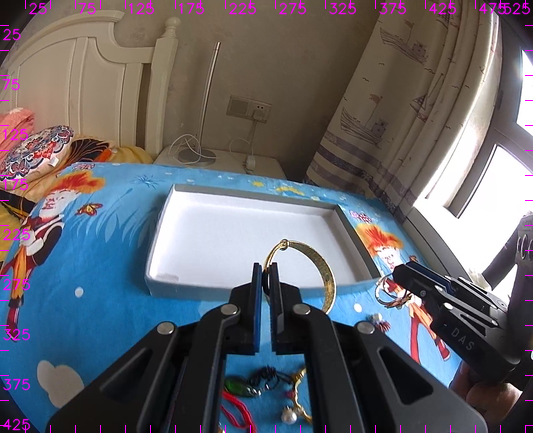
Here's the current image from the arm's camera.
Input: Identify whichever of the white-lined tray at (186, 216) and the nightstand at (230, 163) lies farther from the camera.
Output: The nightstand.
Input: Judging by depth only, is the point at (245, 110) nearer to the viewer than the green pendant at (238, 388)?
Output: No.
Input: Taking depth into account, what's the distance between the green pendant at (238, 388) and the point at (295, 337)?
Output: 129 millimetres.
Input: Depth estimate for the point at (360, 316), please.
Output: 226 millimetres.
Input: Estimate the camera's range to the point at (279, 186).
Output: 409 millimetres.
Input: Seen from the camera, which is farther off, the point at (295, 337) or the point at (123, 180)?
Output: The point at (123, 180).
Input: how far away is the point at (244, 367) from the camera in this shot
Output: 153 millimetres.
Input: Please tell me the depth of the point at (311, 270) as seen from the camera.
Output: 266 millimetres.
